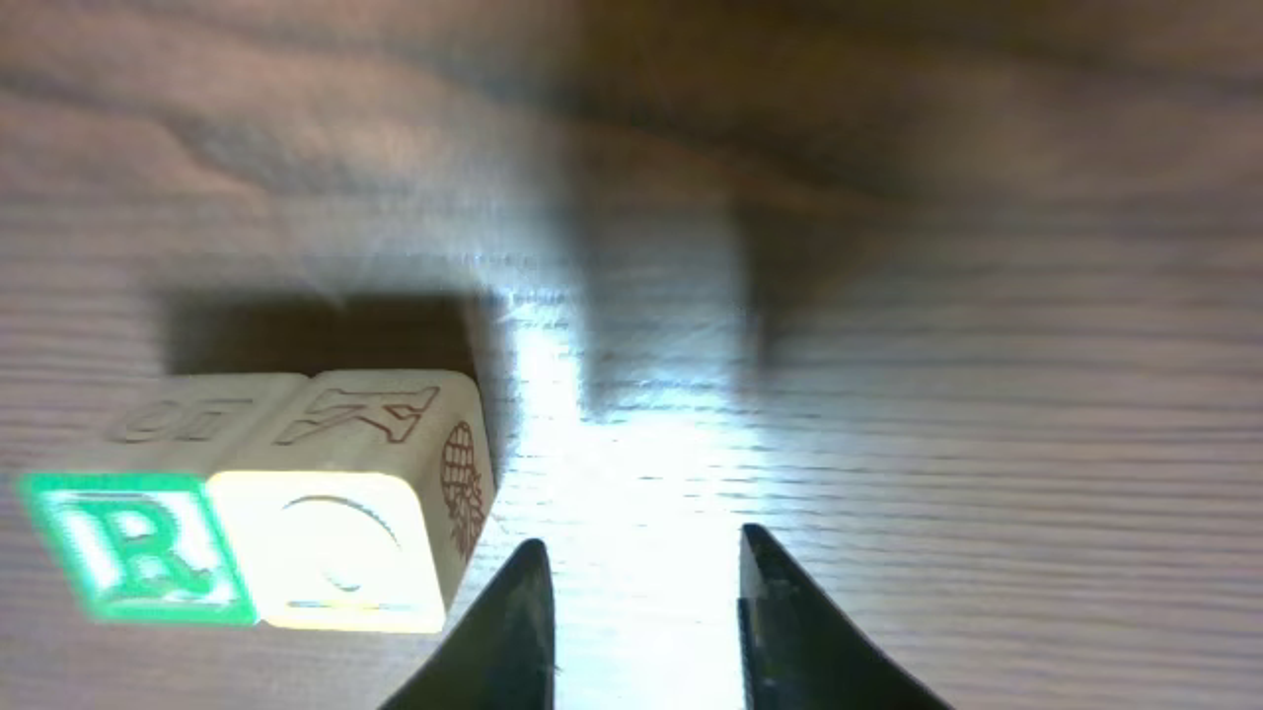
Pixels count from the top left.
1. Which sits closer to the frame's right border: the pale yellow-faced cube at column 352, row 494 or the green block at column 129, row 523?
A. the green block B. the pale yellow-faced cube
B. the pale yellow-faced cube
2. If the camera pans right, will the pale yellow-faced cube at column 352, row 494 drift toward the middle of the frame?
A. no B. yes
A. no
